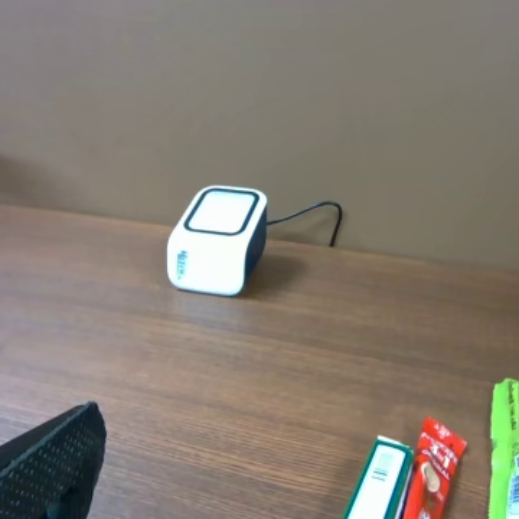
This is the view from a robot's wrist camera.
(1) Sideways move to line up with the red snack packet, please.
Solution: 2.9in right
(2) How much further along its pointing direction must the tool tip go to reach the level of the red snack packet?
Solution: about 6.4in
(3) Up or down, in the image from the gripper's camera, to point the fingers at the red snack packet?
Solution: down
